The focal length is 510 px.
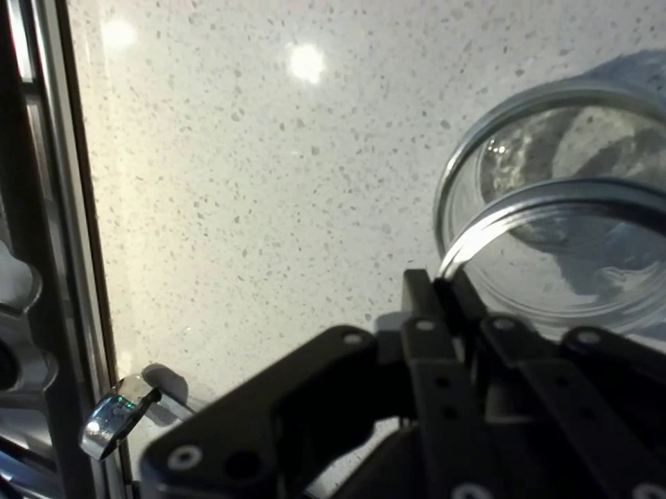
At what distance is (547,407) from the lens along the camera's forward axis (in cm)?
9.0

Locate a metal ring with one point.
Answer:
(601,190)

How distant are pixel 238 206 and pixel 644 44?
7.55 inches

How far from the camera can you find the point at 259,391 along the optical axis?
0.331 feet

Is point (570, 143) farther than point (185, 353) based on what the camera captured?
No

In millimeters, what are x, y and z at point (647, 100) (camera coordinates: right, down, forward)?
(118, -56, 189)

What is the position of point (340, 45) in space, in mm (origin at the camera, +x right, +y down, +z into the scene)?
(3, -88, 219)

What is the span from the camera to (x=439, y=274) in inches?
6.51

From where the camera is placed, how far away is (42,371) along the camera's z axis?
1.412 feet

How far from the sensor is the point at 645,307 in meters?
0.209

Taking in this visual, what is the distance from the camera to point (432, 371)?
10.0cm

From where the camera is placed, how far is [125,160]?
28.3 cm

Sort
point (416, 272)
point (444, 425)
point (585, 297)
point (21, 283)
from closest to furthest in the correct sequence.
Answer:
1. point (444, 425)
2. point (416, 272)
3. point (585, 297)
4. point (21, 283)

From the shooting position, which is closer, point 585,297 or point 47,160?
point 585,297

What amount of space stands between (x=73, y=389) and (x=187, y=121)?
0.198 meters

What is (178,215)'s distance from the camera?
0.286 m

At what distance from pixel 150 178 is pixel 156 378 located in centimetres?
14.2

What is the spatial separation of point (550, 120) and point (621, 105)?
0.026 m
